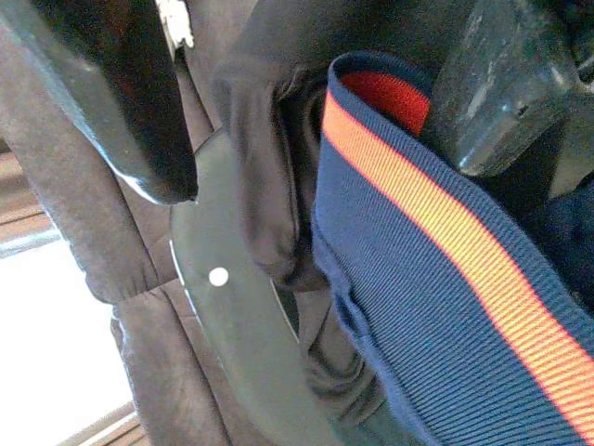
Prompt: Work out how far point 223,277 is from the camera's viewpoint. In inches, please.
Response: 15.2 inches.

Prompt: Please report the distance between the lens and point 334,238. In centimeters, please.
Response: 13.0 centimeters.

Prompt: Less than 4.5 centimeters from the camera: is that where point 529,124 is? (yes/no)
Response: No.

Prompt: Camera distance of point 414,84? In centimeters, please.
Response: 10.2 centimeters.

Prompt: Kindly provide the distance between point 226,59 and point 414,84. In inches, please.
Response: 3.7 inches.

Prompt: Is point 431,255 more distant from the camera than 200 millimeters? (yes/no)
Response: No.

